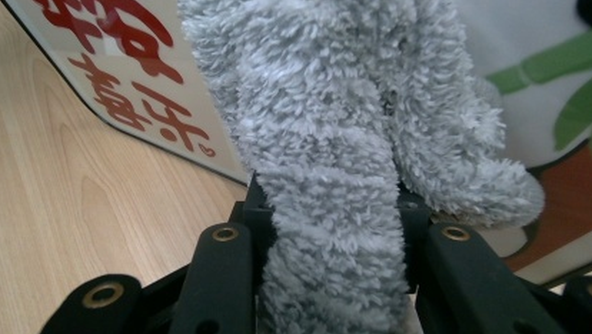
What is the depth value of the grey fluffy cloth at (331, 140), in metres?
0.071 metres
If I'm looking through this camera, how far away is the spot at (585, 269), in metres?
0.112 metres
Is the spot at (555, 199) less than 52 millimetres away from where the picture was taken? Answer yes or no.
no
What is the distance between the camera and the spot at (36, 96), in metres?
0.275 metres
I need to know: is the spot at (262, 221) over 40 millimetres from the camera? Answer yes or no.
yes
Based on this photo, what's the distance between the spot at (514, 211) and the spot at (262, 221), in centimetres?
6.5 centimetres
